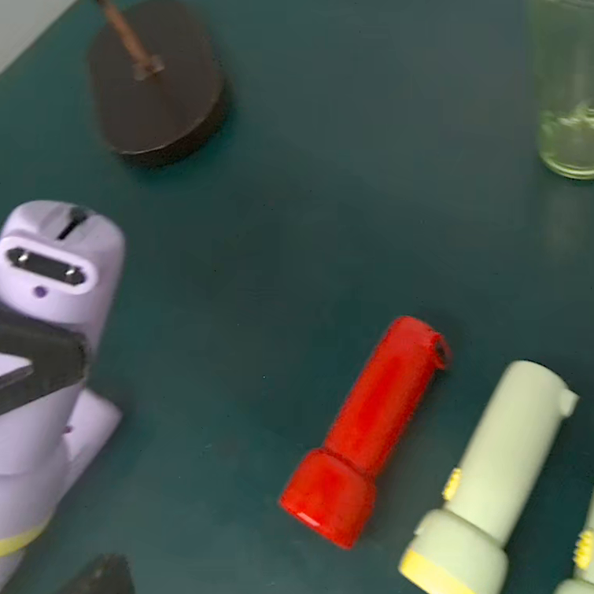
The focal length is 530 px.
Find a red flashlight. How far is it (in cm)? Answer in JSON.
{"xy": [328, 496], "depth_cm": 27.1}
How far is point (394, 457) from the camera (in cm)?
31.5
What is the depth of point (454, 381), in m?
0.330
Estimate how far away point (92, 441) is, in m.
0.335
